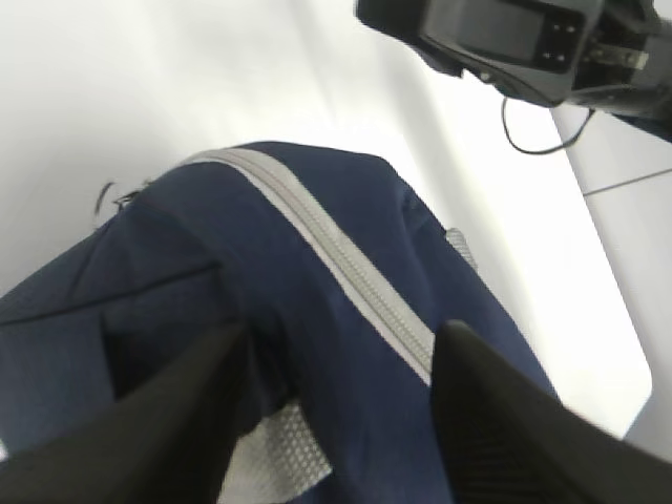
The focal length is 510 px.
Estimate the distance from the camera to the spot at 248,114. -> About 40.0 centimeters.
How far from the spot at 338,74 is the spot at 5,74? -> About 25.7 centimeters.
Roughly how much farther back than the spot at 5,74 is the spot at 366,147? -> About 15.5 centimeters.
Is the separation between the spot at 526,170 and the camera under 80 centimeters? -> Yes.
